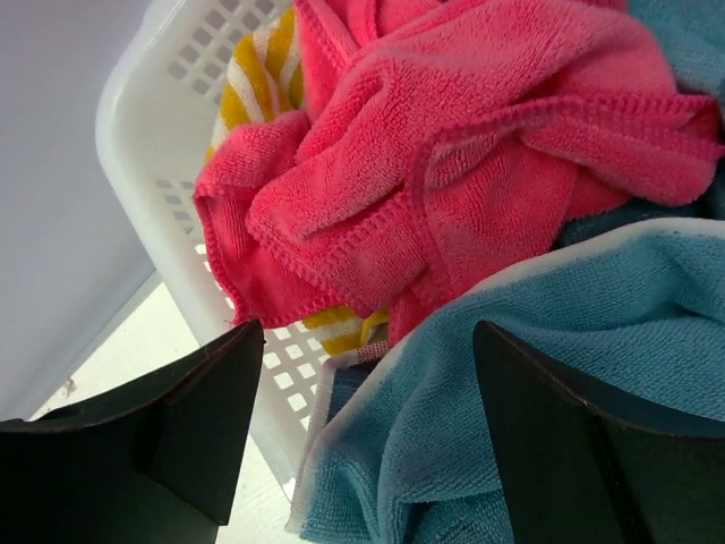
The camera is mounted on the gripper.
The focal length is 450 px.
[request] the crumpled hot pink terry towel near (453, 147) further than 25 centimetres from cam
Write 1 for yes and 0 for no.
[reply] 0
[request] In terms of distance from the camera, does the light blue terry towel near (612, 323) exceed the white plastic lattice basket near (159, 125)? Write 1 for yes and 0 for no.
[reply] 0
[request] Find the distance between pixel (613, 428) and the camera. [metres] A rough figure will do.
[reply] I'd estimate 0.07 metres.
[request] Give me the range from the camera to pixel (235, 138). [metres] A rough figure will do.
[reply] Close to 0.16 metres.
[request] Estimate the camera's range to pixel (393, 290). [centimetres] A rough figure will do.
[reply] That's 16 centimetres.
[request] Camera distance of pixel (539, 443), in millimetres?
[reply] About 94 millimetres from the camera.
